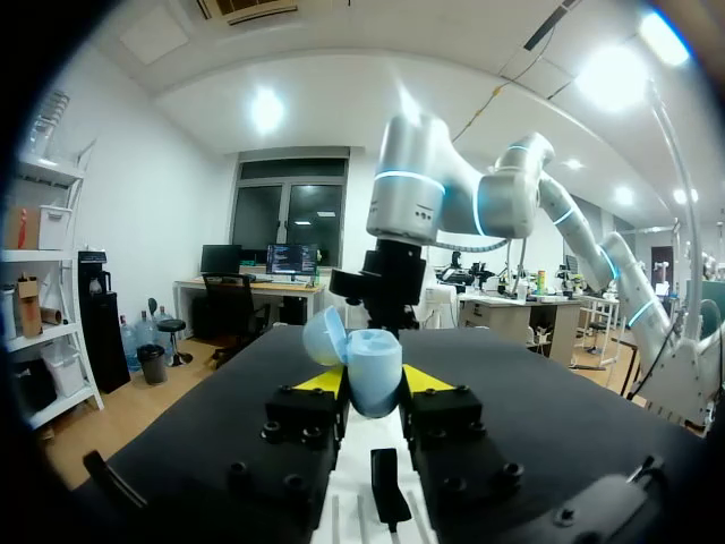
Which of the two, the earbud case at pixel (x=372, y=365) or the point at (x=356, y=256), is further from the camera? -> The point at (x=356, y=256)
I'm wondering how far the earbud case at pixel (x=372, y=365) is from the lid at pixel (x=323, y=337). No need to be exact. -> 28 millimeters
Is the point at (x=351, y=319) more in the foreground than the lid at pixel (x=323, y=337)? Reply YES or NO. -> NO
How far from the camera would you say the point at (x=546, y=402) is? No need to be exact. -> 244 millimeters
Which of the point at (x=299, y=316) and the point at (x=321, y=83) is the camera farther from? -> The point at (x=299, y=316)
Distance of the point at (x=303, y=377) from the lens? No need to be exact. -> 358 millimeters
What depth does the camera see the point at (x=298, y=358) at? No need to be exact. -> 438 millimeters
